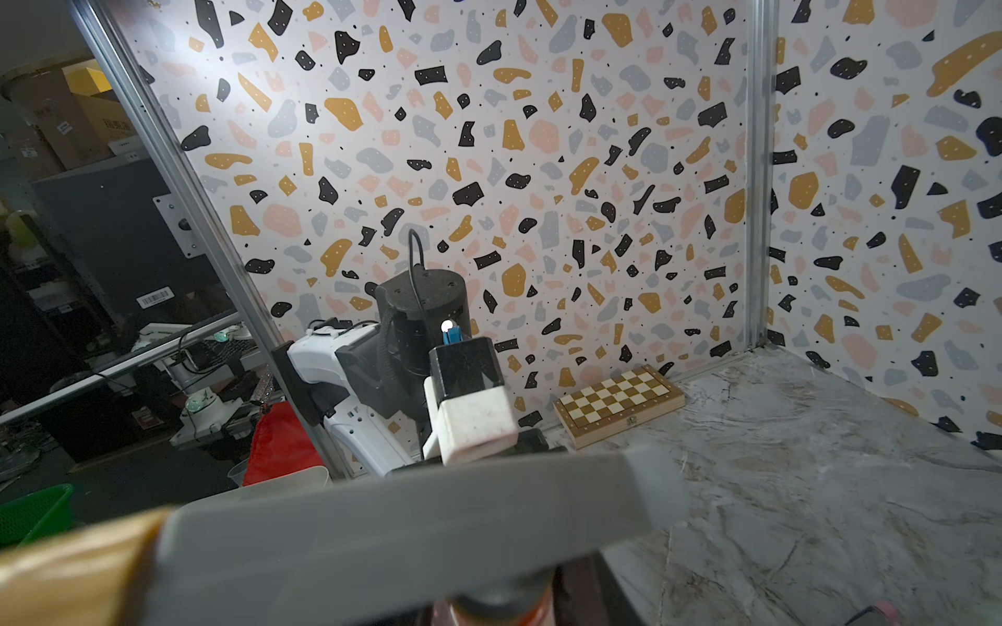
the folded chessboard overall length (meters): 0.245
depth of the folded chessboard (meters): 0.725
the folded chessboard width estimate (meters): 0.115
